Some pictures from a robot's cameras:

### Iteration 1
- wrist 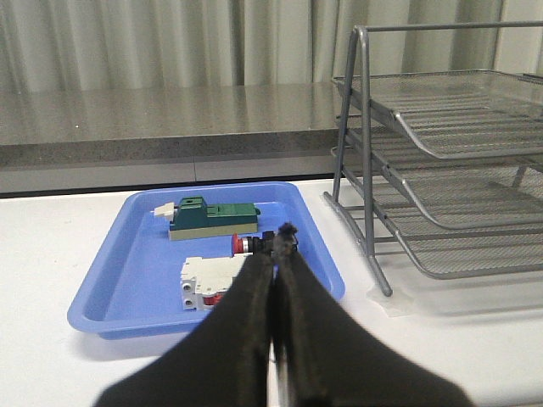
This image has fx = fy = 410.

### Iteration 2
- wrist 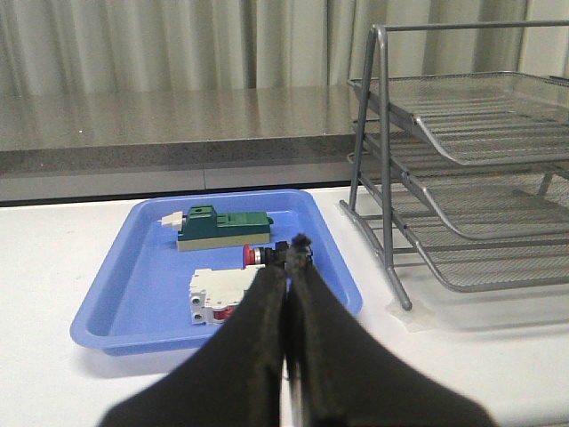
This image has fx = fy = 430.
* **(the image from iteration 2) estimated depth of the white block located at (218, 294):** 40.8 centimetres
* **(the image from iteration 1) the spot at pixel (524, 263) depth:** 46.9 centimetres
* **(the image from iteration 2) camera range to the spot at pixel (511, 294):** 45.8 centimetres
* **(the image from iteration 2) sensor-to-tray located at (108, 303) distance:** 43.2 centimetres
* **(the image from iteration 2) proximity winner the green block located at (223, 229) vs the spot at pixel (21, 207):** the green block located at (223, 229)
